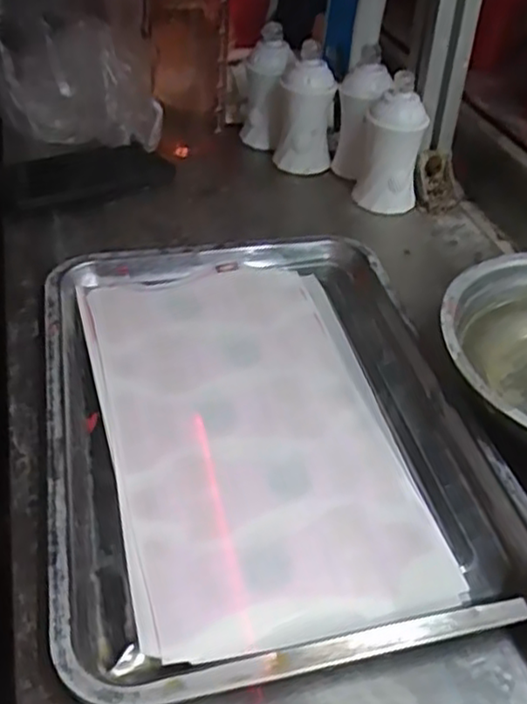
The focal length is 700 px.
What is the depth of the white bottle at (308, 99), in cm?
69.5
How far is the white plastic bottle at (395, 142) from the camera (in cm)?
63.9
